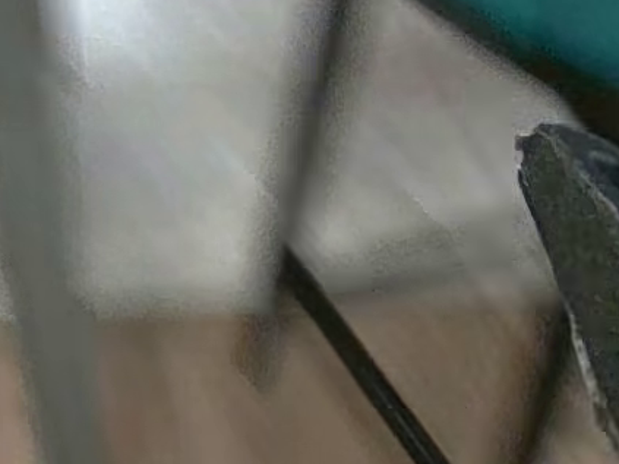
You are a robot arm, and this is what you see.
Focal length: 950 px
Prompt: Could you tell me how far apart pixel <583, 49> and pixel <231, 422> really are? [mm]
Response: 616 millimeters

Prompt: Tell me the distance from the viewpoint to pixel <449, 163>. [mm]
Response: 1346 millimeters

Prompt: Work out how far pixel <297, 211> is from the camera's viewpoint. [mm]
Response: 840 millimeters

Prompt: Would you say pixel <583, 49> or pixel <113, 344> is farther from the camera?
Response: Pixel <113, 344>

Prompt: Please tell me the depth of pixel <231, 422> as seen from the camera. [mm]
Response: 970 millimeters

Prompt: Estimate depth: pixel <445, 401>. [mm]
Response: 1021 millimeters

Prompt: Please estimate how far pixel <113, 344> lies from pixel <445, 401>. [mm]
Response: 354 millimeters

